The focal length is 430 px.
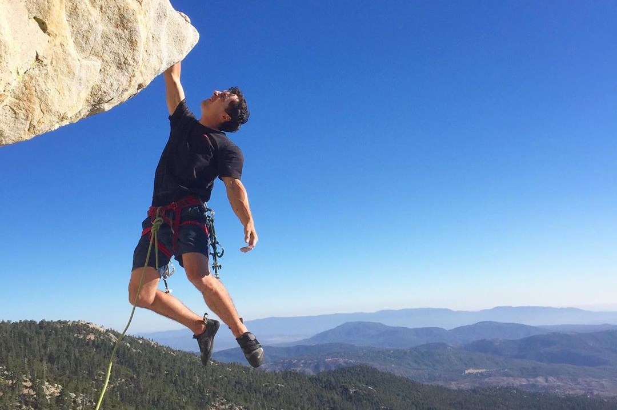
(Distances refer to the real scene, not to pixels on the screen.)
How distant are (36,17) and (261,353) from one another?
374cm

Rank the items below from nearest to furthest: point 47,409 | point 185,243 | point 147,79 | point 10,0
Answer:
1. point 10,0
2. point 185,243
3. point 147,79
4. point 47,409

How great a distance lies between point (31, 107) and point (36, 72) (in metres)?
0.33

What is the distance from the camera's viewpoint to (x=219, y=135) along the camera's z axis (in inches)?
189

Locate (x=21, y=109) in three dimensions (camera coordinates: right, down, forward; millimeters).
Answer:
(-2596, -865, 3877)

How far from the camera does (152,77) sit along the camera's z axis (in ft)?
18.0

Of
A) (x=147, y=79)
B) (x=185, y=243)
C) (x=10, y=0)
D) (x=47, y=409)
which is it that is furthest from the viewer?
(x=47, y=409)

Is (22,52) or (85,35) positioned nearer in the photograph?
(22,52)

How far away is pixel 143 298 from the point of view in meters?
4.60

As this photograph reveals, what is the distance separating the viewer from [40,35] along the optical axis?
3844mm

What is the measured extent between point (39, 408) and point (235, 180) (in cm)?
8275

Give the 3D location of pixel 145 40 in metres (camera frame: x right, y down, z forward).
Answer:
(-1.98, -2.00, 5.21)

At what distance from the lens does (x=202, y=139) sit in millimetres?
4711

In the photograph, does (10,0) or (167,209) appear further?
(167,209)

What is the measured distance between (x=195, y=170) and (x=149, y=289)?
1.38m

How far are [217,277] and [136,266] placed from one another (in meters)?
0.90

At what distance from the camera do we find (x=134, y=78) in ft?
17.0

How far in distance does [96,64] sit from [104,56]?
6.9 inches

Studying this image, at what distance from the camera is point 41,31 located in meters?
3.87

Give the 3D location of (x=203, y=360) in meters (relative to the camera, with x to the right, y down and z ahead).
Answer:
(-1.21, 1.79, 4.96)

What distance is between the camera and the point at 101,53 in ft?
15.6

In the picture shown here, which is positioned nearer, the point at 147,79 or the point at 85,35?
the point at 85,35

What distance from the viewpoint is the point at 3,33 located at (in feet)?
10.7
